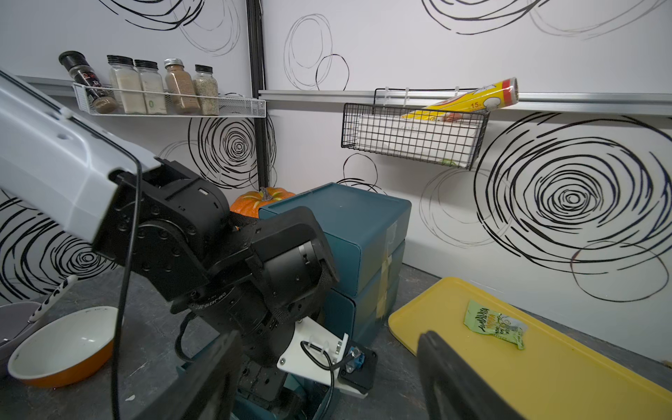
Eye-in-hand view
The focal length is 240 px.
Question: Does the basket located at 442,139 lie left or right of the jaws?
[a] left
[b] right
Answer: b

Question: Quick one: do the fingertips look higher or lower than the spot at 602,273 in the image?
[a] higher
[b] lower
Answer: b

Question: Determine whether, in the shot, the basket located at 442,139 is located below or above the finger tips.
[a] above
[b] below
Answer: a

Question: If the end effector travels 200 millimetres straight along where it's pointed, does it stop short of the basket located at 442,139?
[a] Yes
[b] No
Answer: a

